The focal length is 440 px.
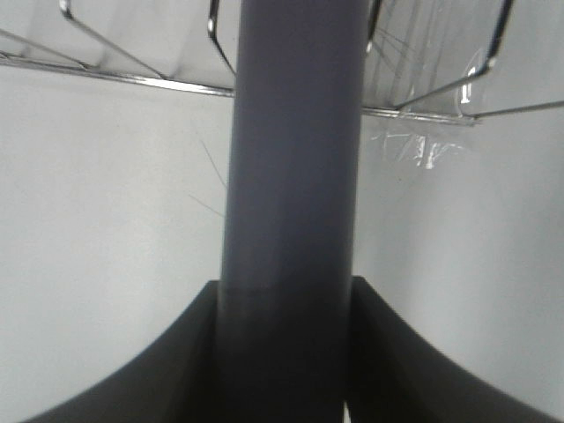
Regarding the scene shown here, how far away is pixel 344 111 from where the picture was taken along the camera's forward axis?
8.8cm

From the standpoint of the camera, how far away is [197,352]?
0.082 metres

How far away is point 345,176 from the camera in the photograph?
90 millimetres

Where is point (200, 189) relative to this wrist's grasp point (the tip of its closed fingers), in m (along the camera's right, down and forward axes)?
(-0.043, -0.035, 0.109)

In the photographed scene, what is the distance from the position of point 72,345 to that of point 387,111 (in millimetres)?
211

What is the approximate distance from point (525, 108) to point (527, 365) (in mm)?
138

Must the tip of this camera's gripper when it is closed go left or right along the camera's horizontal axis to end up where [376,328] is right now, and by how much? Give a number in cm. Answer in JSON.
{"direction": "right", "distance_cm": 1.9}

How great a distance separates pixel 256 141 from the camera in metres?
0.088

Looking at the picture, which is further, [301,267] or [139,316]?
[139,316]

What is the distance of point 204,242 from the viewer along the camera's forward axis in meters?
0.235

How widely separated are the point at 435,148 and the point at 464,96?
0.028 m

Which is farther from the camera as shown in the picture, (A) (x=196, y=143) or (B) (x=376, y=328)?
(A) (x=196, y=143)

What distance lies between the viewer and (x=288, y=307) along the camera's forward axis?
8.8cm

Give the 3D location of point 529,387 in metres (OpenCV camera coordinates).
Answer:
(0.137, 0.106, 0.246)

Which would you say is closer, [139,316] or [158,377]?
[158,377]

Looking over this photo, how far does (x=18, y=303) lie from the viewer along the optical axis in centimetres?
24.3

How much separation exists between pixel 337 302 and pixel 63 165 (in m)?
0.189

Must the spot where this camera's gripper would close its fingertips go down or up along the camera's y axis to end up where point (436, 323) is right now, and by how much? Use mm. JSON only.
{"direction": "down", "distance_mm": 38}

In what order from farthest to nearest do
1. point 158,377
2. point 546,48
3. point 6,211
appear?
point 6,211 > point 546,48 > point 158,377

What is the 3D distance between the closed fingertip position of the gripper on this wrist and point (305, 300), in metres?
0.034

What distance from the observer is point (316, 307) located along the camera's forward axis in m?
0.089

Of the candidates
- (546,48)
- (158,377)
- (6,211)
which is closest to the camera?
(158,377)

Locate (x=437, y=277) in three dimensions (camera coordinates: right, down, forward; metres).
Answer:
(0.082, 0.043, 0.235)

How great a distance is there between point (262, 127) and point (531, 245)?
20.0 centimetres

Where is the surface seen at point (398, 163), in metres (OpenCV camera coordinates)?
(0.059, -0.017, 0.225)

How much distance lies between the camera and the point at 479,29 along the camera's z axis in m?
0.211

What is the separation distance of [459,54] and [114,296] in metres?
0.217
